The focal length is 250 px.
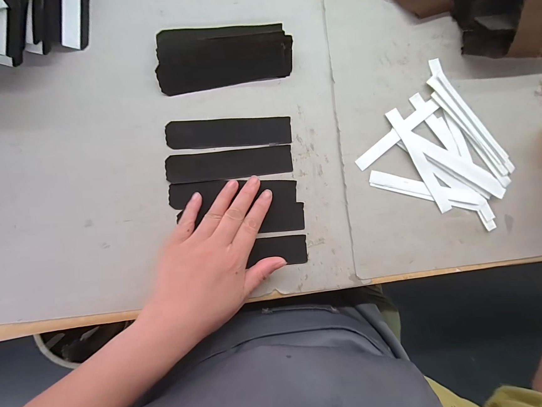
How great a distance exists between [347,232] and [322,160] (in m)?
0.091

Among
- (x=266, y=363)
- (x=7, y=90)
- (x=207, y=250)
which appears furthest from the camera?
(x=7, y=90)

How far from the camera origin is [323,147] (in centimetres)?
30.1

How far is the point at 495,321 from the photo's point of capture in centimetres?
53.1

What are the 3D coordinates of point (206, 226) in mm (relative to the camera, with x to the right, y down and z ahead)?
(-66, 23, 255)

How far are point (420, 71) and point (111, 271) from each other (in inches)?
17.22

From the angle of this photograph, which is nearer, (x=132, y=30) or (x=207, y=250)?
(x=207, y=250)

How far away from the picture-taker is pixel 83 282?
263 mm

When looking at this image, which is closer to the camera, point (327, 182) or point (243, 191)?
point (243, 191)

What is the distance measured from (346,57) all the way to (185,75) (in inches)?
7.68

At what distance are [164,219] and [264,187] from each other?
115 mm

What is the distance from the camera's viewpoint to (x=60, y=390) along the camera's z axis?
0.212 m

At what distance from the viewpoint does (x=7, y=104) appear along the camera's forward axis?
0.264 metres

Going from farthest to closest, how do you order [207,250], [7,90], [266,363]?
[7,90] → [207,250] → [266,363]

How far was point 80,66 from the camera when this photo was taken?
276 mm

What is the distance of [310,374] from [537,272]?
0.538 metres

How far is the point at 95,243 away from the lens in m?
0.261

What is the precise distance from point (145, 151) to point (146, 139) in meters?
0.014

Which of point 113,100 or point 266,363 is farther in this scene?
point 113,100

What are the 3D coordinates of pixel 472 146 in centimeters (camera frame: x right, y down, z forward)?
(25.5, -7.2, 31.8)

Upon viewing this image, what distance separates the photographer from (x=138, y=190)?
27.5 centimetres

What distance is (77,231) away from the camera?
260mm

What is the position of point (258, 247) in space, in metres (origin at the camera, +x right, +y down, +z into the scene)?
(-0.013, 0.047, 0.273)
